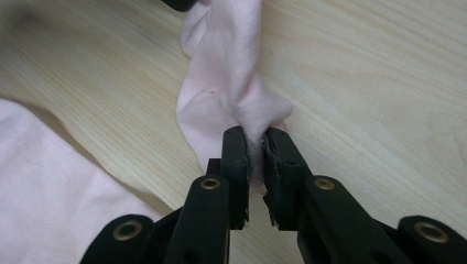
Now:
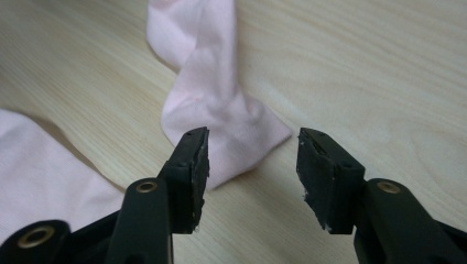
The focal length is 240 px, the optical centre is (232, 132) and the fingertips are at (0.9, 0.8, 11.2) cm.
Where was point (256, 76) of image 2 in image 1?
[278, 64]
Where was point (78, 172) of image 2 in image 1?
[80, 167]
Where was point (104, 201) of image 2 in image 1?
[108, 201]
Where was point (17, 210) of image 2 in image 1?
[9, 211]
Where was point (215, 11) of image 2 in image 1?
out of view
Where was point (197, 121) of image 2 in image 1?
[214, 115]
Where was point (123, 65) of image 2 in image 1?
[128, 49]
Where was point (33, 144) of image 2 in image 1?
[29, 136]
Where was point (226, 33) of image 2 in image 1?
[241, 16]
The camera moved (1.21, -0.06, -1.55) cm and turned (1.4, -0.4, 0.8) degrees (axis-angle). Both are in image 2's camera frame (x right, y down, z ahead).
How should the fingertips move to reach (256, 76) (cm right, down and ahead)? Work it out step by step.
In image 1: (278, 64)
Lens distortion: small
Corrected for the turn = (278, 64) rotated by (-1.4, 0.4, -0.8) degrees = (279, 70)
Parallax in x = 279 − 256 = 23 px
Pixels from centre = 279 − 232 = 47 px
Depth = (focal length × move right − pixels from centre × move ahead) / parallax = (240 × 1.21 − 47 × (-1.55)) / 23 = (290.4 − (-72.85)) / 23 = 363.25 / 23 = 15.8 cm
Right of the camera = (x − centre x) × depth / focal length = (256 − 232) × 15.8 / 240 = 1.6 cm
Down from the camera = (y − centre y) × depth / focal length = (76 − 132) × 15.8 / 240 = -3.7 cm
From the fingertips = (right, down, depth) − fingertips = (1.6, -3.7, 15.8) − (0.9, 0.8, 11.2) = (0.7, -4.5, 4.6) cm
Would the fingertips close on that exact spot? no
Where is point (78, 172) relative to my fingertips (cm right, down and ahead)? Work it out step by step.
In image 1: (80, 167)
Lens distortion: small
Corrected for the turn = (80, 167) rotated by (-1.4, 0.4, -0.8) degrees = (82, 175)
Parallax in x = 82 − 78 = 4 px, too small to triangulate
Depth by eye ≈ 14.5 cm
Right of the camera = (x − centre x) × depth / focal length = (78 − 232) × 14.5 / 240 = -9.3 cm
Down from the camera = (y − centre y) × depth / focal length = (172 − 132) × 14.5 / 240 = 2.4 cm
From the fingertips = (right, down, depth) − fingertips = (-9.3, 2.4, 14.5) − (0.9, 0.8, 11.2) = (-10.2, 1.6, 3.3) cm
Would the fingertips close on that exact spot? no
